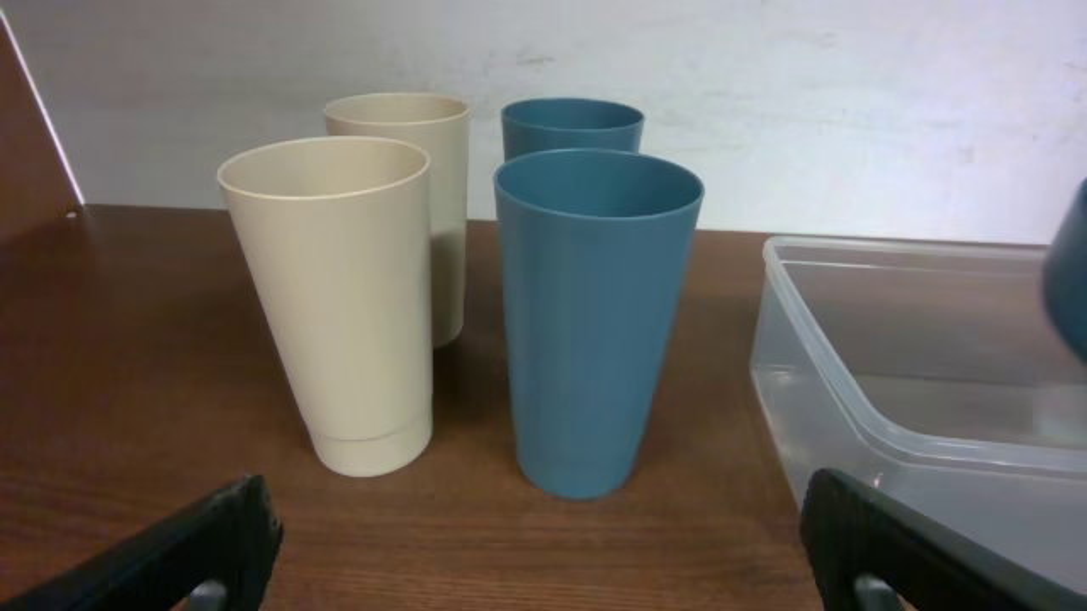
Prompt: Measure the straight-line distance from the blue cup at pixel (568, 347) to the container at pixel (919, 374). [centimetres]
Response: ~30.1 cm

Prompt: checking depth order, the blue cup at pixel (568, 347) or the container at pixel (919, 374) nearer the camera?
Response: the blue cup

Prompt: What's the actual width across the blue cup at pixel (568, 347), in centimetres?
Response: ~7.5 cm

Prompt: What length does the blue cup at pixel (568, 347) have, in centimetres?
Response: ~18.1 cm

